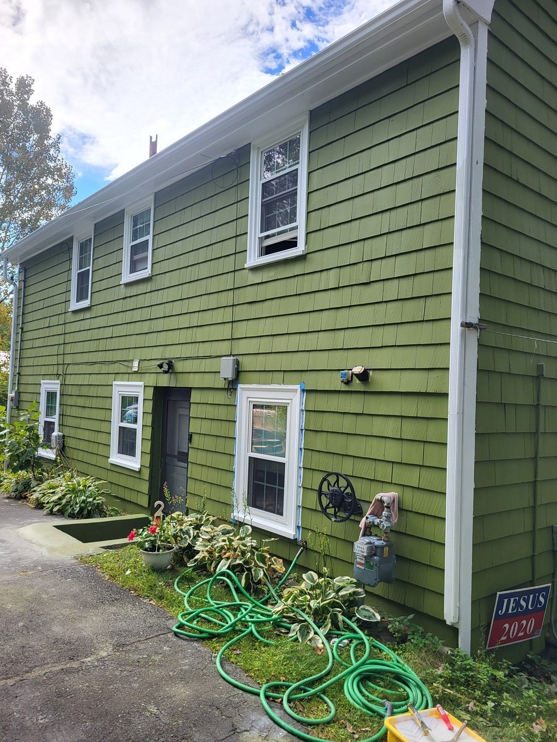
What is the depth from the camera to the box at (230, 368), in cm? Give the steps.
Opposite edges: (229, 356), (229, 380)
Actual size parallel to the image plane ≈ 25.8 cm
Apparent size = 380 - 356 = 24 px
Focal length ≈ 560 px
Depth = focal length · actual size / apparent size = 560 · 25.8 / 24 = 602.0 cm
